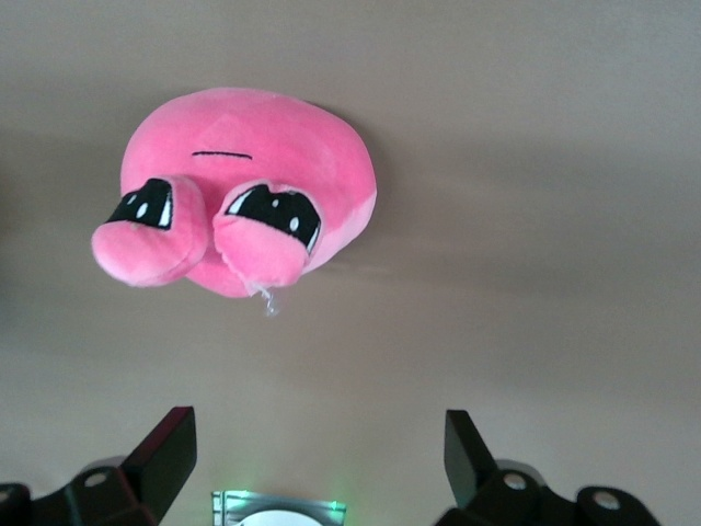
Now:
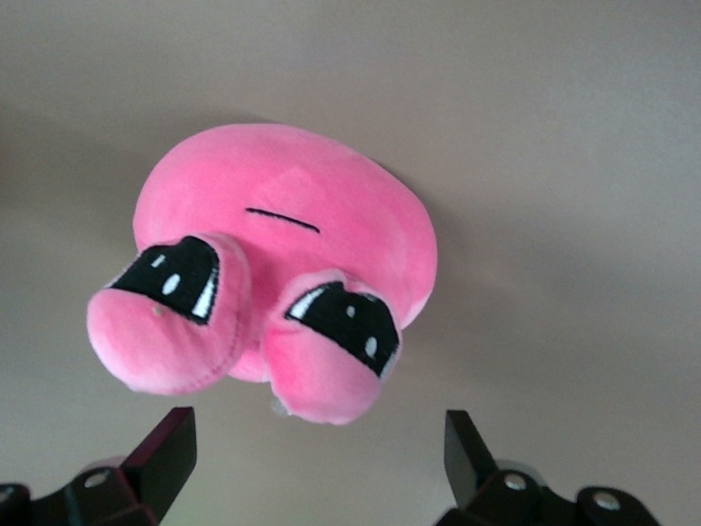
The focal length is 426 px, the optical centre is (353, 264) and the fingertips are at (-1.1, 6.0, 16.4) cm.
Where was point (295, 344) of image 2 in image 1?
[234, 230]
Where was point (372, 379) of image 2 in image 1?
[297, 245]
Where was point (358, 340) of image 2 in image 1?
[283, 220]
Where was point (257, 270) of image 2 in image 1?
[208, 194]
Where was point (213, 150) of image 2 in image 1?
[161, 118]
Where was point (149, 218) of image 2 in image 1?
[127, 182]
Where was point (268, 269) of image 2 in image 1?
[216, 192]
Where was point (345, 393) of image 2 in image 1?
[278, 256]
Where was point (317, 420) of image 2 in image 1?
[264, 282]
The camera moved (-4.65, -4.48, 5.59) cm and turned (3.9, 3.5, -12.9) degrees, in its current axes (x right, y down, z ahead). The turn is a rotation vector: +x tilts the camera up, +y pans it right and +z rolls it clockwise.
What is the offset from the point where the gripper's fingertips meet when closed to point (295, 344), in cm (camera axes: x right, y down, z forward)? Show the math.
Match in image 1: (234, 230)
Lens distortion: small
With the camera's turn undone = (234, 230) rotated by (-3.9, -3.5, 12.9) degrees = (214, 230)
Parallax in y = 230 - 344 = -114 px
Pixels from centre = 230 - 264 = -34 px
Depth = (focal length · move down - pixels from centre · move ahead) / parallax = (426 · (-4.48) - (-34) · 5.59) / (-114) = (-1908.48 - (-190.06)) / (-114) = -1718.42 / (-114) = 15.1 cm
Right of the camera = (x - centre x) · depth / focal length = (295 - 353) · 15.1 / 426 = -2.1 cm
Down from the camera = (y - centre y) · depth / focal length = (344 - 264) · 15.1 / 426 = 2.8 cm
From the fingertips = (right, down, depth) - fingertips = (-2.1, 2.8, 15.1) - (-1.1, 6.0, 16.4) = (-1.0, -3.2, -1.3) cm
Is that point where the fingertips would close? no
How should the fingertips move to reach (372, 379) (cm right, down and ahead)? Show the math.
Match in image 1: (297, 245)
Lens distortion: small
With the camera's turn undone = (297, 245) rotated by (-3.9, -3.5, 12.9) degrees = (273, 259)
Parallax in y = 259 - 379 = -120 px
Pixels from centre = 259 - 264 = -5 px
Depth = (focal length · move down - pixels from centre · move ahead) / parallax = (426 · (-4.48) - (-5) · 5.59) / (-120) = (-1908.48 - (-27.95)) / (-120) = -1880.53 / (-120) = 15.7 cm
Right of the camera = (x - centre x) · depth / focal length = (372 - 353) · 15.7 / 426 = 0.7 cm
Down from the camera = (y - centre y) · depth / focal length = (379 - 264) · 15.7 / 426 = 4.2 cm
From the fingertips = (right, down, depth) - fingertips = (0.7, 4.2, 15.7) - (-1.1, 6.0, 16.4) = (1.8, -1.8, -0.7) cm
Is that point where the fingertips would close? maybe
